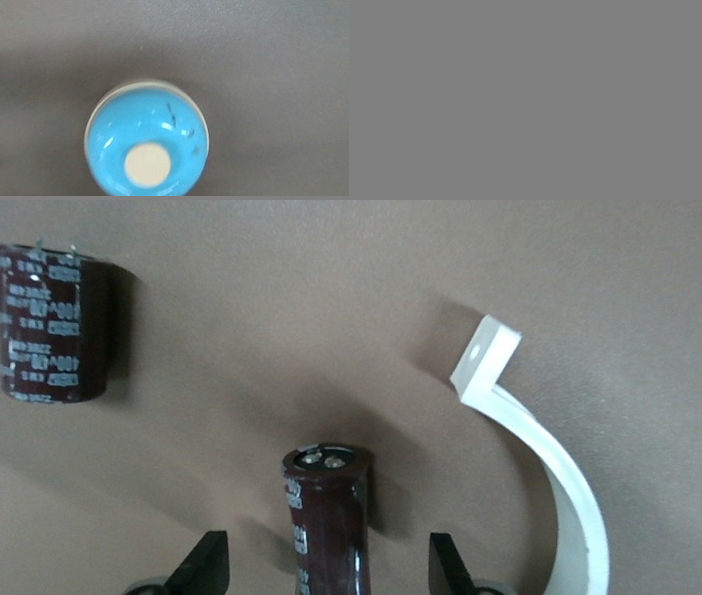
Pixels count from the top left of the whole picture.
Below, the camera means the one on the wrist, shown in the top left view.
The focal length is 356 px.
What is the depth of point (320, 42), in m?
0.180
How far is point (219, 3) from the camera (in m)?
0.176
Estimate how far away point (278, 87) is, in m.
0.186
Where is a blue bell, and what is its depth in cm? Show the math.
Position in the image: (146, 145)
Opposite edges: (84, 143), (208, 143)
Apparent size = 208 - 84 = 124 px
Real size ≈ 5.9 cm
Depth = focal length · real size / apparent size = 356 · 5.9 / 124 = 16.9 cm
